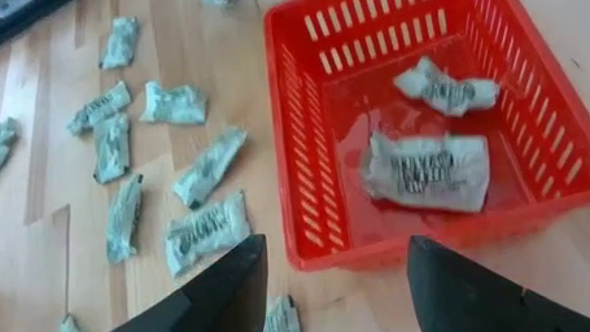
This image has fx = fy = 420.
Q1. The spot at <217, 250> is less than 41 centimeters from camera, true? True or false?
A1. true

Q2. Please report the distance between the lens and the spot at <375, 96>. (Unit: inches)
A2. about 9.6 inches

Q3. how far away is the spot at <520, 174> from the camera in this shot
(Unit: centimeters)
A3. about 19.1 centimeters

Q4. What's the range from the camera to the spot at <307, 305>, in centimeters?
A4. about 20.2 centimeters

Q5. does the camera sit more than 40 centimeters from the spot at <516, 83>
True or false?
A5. false

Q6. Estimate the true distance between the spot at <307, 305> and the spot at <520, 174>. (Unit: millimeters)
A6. about 117 millimeters

